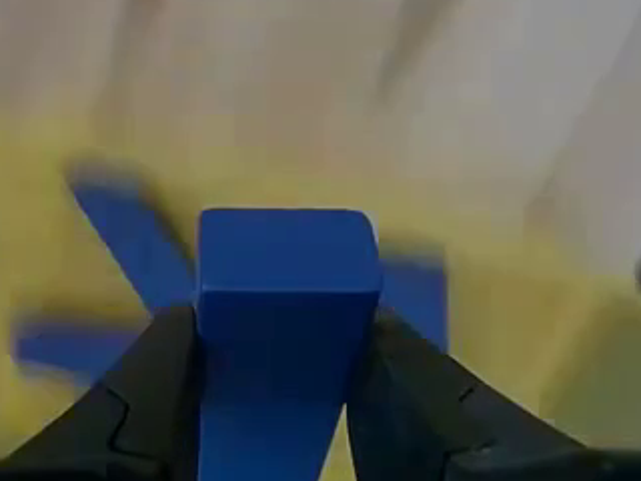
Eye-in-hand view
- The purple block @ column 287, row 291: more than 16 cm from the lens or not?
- No.
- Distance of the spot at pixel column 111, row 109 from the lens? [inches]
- 10 in.
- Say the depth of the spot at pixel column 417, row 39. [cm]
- 25 cm.
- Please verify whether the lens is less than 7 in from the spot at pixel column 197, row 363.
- Yes.
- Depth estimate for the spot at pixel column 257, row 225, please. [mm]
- 88 mm.
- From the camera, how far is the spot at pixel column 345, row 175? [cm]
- 27 cm.
